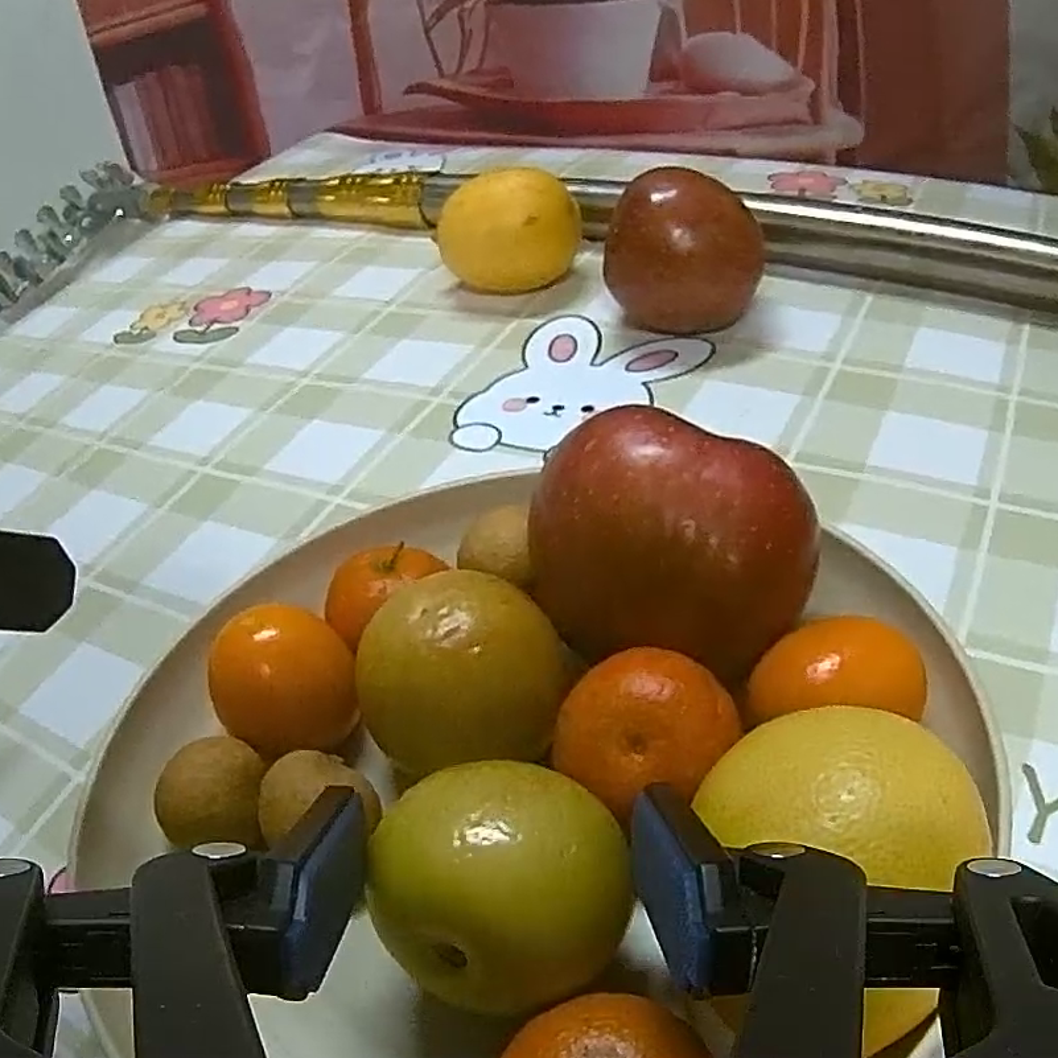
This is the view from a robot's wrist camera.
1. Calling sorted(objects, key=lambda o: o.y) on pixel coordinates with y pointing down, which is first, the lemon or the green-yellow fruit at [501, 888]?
the lemon
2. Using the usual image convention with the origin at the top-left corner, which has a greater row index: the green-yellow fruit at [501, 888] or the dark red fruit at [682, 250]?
the green-yellow fruit
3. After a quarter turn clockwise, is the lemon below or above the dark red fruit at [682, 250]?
above
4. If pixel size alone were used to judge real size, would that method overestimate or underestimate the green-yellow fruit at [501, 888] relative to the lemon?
overestimate
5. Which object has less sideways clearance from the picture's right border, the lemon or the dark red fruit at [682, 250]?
the dark red fruit
